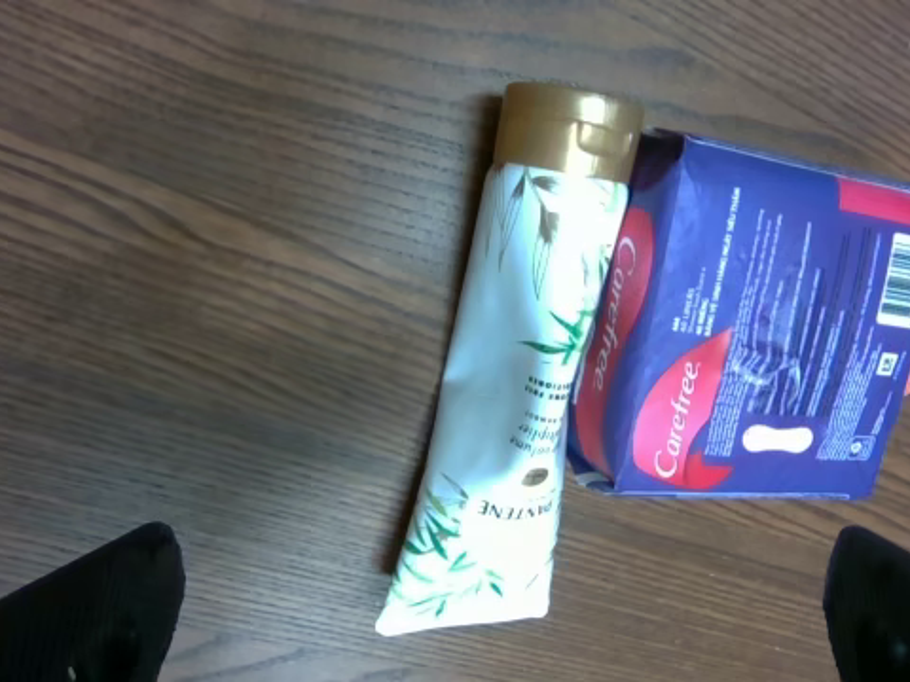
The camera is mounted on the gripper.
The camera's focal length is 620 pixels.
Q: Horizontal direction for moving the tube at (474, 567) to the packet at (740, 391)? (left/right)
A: right
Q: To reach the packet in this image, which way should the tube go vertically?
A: up
